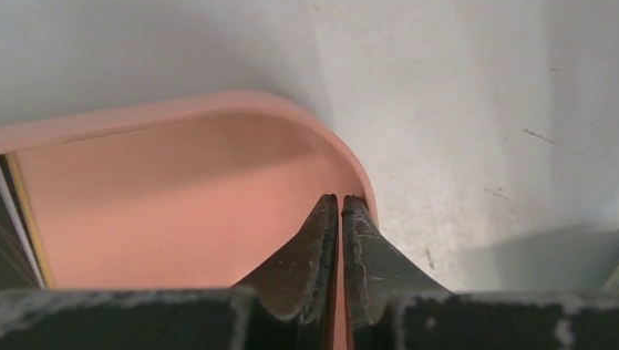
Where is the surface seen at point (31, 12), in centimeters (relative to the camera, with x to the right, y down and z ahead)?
(-8.6, -5.1, 15.1)

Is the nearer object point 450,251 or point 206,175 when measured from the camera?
point 206,175

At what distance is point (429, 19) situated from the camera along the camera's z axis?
0.17 metres

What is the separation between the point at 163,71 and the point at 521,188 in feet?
0.48

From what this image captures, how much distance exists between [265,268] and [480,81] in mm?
125

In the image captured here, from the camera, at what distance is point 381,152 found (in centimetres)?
18.0

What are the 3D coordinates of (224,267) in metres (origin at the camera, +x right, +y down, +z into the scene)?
(-0.032, 0.034, 0.184)

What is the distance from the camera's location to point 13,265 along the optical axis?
0.567 ft

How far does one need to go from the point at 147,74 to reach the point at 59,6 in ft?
0.11

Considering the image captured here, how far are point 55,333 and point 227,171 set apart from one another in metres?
0.14

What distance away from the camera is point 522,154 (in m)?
0.19

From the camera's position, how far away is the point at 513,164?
0.19 m

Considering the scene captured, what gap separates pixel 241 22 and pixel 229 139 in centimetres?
4.0

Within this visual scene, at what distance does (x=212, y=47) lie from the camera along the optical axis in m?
0.16

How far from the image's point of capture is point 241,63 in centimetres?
16.4

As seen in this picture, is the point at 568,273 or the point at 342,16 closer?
the point at 342,16

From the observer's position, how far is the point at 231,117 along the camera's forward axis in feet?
0.55

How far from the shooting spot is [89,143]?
0.16 m

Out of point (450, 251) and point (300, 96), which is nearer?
point (300, 96)

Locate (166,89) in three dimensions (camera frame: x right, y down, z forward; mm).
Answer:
(-48, -29, 163)

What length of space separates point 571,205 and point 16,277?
0.22m
